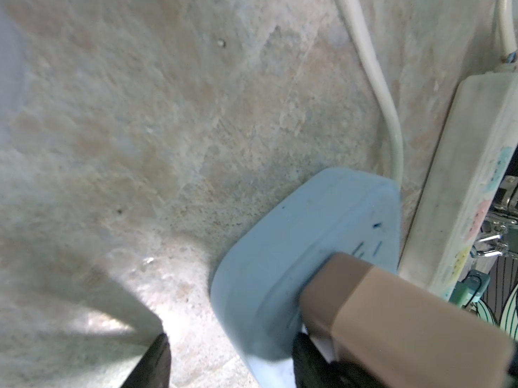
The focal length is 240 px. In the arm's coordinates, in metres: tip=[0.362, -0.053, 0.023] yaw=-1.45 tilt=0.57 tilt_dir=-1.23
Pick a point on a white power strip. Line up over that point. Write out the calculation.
White power strip: at (495, 99)
Where the gripper would land: (231, 342)
Gap right in the image ~ 0.200 m
Gap up in the image ~ 0.090 m
Image right, in the arm's axes = (cos(yaw), sin(yaw)) = (cos(-1.45), sin(-1.45)) = (0.121, -0.993)
Image up, in the arm's axes = (-sin(yaw), cos(yaw)) = (0.993, 0.121)
Move = gap right * image right + gap up * image up = 0.200 * (0.121, -0.993) + 0.090 * (0.993, 0.121) = (0.114, -0.188) m
Target = tip + move = (0.362, -0.053) + (0.114, -0.188) = (0.476, -0.241) m
Length of the move = sqrt(0.114**2 + (-0.188)**2) = 0.220 m
Lined up before moving (within 0.02 m)? 0.220 >= 0.02, so no
